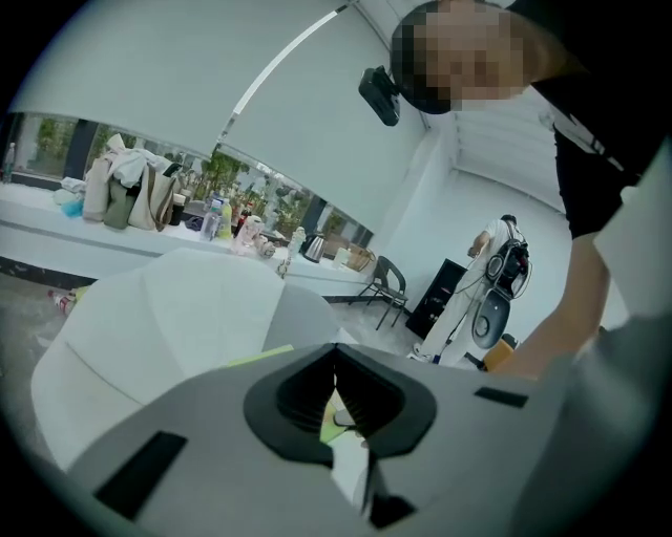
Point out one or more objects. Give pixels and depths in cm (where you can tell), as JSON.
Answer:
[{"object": "cluttered counter", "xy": [121, 233]}, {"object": "folding chair", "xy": [383, 286], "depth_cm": 157.8}, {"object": "book", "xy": [257, 357]}, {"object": "seat", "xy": [156, 316]}]

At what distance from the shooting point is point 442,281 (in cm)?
187.7

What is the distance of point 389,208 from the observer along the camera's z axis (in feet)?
6.036

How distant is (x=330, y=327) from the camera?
0.558m

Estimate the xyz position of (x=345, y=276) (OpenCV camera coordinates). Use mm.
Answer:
(110, 93, 1557)

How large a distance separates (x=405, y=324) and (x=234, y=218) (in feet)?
7.546

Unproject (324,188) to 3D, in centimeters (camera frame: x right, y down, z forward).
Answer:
(-7.5, -60.7, 114.4)

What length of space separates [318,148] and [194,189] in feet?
3.059

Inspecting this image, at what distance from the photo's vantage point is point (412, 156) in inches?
65.82

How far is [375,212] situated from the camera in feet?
5.555

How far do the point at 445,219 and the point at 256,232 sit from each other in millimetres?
2842

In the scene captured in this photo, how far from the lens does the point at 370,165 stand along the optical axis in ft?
4.313

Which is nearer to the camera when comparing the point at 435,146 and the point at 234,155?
the point at 234,155

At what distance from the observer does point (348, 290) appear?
1703 mm

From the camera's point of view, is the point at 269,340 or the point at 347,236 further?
the point at 347,236

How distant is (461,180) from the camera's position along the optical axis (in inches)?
86.29

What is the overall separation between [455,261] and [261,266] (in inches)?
109.99

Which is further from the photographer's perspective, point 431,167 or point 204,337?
point 431,167
